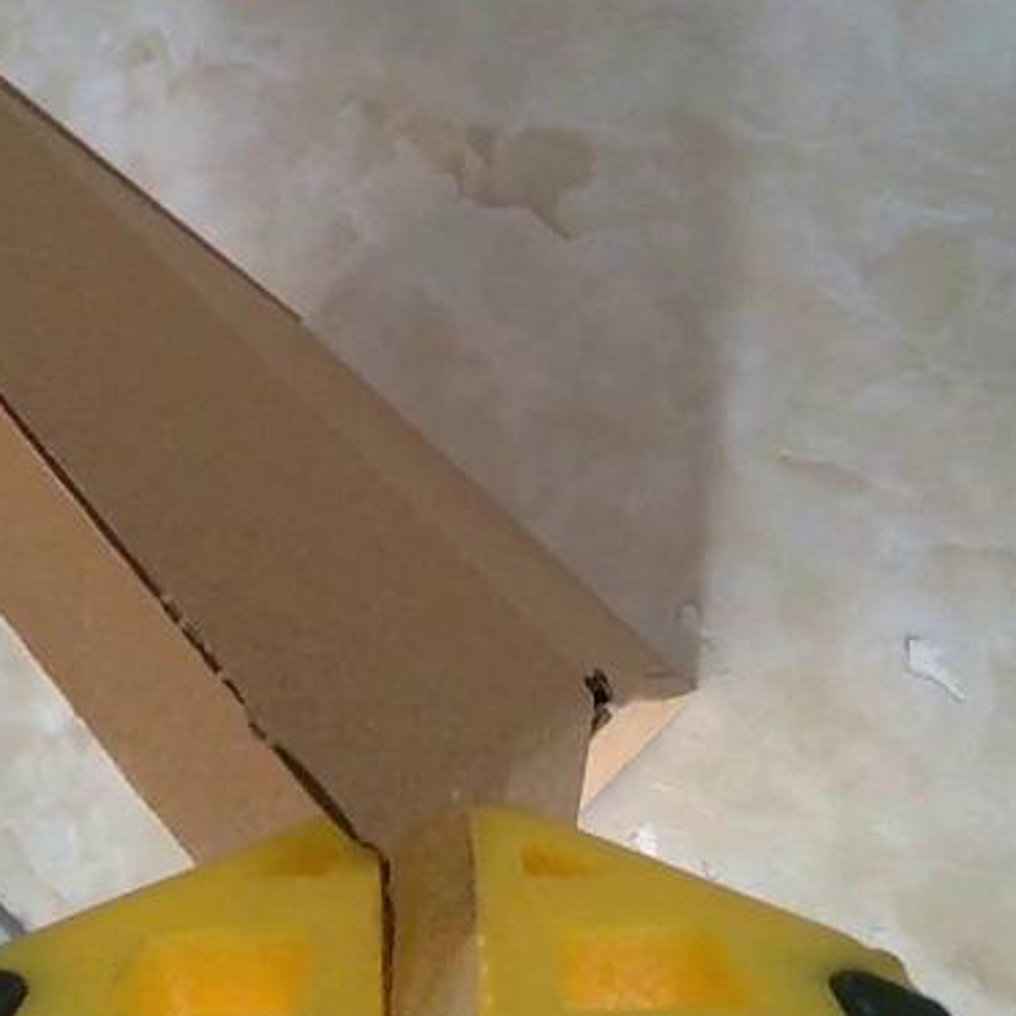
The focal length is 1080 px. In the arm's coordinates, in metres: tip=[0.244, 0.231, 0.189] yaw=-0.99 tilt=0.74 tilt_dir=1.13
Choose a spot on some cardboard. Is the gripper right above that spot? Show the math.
Cardboard: at (279, 606)
Spot straight below the gripper: (751, 714)
Error right in the image ≈ -0.010 m
Error up in the image ≈ 0.022 m
Image right, in the arm's axes = (cos(yaw), sin(yaw)) = (cos(-0.99), sin(-0.99)) = (0.549, -0.836)
Image up, in the arm's axes = (-sin(yaw), cos(yaw)) = (0.836, 0.549)
Move = error right · image right + error up · image up = -0.010 · (0.549, -0.836) + 0.022 · (0.836, 0.549) = (0.013, 0.020) m
Goal = tip + move = (0.244, 0.231) + (0.013, 0.020) = (0.257, 0.251) m
Length of the move = √(0.013² + 0.020²) = 0.024 m
Lined up (within 0.02 m)? 0.024 ≥ 0.02, so no
